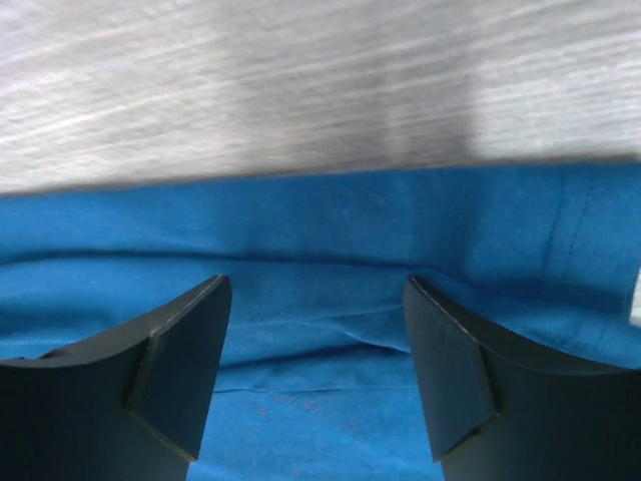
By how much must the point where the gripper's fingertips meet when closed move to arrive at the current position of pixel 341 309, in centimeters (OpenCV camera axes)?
(1.0, 1.0, 0.8)

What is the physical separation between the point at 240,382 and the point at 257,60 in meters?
0.138

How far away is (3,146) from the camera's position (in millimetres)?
175

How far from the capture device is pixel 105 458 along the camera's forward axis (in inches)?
2.78

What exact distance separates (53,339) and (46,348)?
1.6cm

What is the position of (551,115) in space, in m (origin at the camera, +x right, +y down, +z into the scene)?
(0.071, -0.039, 0.121)

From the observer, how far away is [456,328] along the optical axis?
95 millimetres

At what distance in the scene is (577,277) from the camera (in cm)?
13.6

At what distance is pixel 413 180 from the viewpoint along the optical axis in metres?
0.137

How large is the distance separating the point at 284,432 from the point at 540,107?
174 mm

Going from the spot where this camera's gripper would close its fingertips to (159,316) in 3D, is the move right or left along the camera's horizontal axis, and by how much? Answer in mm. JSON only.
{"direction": "left", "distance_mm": 39}

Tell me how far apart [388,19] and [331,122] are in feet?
0.120

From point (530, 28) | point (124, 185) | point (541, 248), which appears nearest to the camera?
point (530, 28)

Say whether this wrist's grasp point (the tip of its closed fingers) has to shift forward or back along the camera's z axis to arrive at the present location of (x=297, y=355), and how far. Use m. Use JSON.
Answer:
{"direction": "forward", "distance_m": 0.026}

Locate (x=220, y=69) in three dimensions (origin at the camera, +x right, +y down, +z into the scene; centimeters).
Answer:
(-3.6, -6.1, 13.9)

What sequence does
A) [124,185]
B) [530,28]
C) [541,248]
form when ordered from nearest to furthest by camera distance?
1. [530,28]
2. [541,248]
3. [124,185]

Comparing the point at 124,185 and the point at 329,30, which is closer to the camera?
the point at 329,30

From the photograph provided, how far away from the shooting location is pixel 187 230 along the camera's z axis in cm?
16.6

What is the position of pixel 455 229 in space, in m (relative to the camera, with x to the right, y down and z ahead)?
(0.047, -0.004, 0.140)

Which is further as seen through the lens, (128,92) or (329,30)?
(128,92)

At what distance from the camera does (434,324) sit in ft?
0.367

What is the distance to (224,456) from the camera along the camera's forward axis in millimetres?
205

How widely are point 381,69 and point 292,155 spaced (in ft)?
0.140

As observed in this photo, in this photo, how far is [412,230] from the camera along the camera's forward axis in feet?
0.472

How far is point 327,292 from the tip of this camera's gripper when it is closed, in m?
0.009

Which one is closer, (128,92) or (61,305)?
(128,92)

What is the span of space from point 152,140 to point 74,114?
0.037m
